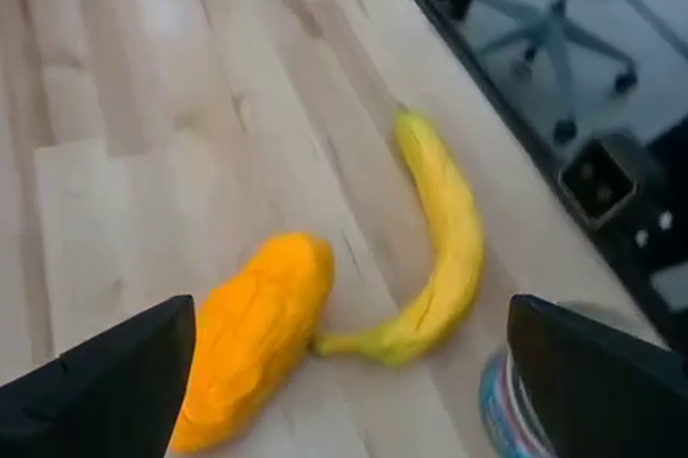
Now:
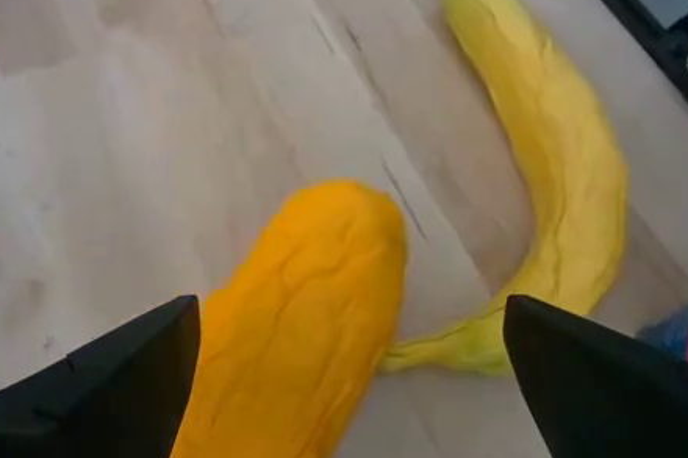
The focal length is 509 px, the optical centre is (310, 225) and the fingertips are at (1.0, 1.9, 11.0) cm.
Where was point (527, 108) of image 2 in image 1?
[433, 200]
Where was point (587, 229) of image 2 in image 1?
[451, 275]
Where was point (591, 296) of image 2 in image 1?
[448, 314]
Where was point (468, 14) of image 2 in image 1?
[406, 141]
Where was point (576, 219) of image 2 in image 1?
[446, 270]
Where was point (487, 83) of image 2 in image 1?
[416, 184]
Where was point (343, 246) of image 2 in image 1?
[295, 271]
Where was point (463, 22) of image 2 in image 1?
[405, 145]
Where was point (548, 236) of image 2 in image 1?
[430, 278]
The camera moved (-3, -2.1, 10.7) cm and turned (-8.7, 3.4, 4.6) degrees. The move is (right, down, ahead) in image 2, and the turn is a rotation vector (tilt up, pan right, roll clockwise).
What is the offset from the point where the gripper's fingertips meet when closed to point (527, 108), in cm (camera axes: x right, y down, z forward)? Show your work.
Match in image 1: (433, 200)
Lens distortion: small
Without the rotation = (433, 200) rotated by (8.7, -3.4, -4.6) degrees = (398, 113)
Parallax in x = 398 - 527 = -129 px
Pixels from centre = 398 - 310 = 88 px
Depth = (focal length · move right - pixels from centre · move ahead) / parallax = (509 · (-3) - 88 · 10.7) / (-129) = (-1527 - 941.6) / (-129) = -2468.6 / (-129) = 19.1 cm
Right of the camera = (x - centre x) · depth / focal length = (527 - 310) · 19.1 / 509 = 8.1 cm
Down from the camera = (y - centre y) · depth / focal length = (108 - 225) · 19.1 / 509 = -4.4 cm
Offset = (right, down, depth) - fingertips = (8.1, -4.4, 19.1) - (1.0, 1.9, 11.0) = (7.1, -6.3, 8.1) cm
Between the fingers? no
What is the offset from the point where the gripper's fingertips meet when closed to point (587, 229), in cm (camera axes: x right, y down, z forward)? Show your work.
Match in image 1: (451, 275)
Lens distortion: small
Without the rotation = (451, 275) rotated by (8.7, -3.4, -4.6) degrees = (419, 187)
Parallax in x = 419 - 587 = -168 px
Pixels from centre = 419 - 310 = 109 px
Depth = (focal length · move right - pixels from centre · move ahead) / parallax = (509 · (-3) - 109 · 10.7) / (-168) = (-1527 - 1166.3) / (-168) = -2693.3 / (-168) = 16.0 cm
Right of the camera = (x - centre x) · depth / focal length = (587 - 310) · 16.0 / 509 = 8.7 cm
Down from the camera = (y - centre y) · depth / focal length = (229 - 225) · 16.0 / 509 = 0.1 cm
Offset = (right, down, depth) - fingertips = (8.7, 0.1, 16.0) - (1.0, 1.9, 11.0) = (7.7, -1.8, 5.0) cm
Between the fingers? no
